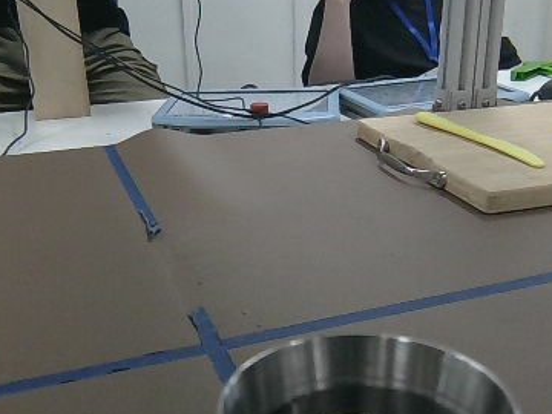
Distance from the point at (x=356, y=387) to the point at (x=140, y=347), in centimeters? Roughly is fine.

17 cm

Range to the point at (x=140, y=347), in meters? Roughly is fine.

0.36 m

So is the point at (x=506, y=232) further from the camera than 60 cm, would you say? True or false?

False

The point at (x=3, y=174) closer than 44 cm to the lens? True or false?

False

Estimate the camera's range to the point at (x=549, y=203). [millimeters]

524 mm

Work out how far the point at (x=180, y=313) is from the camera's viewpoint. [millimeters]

389 mm

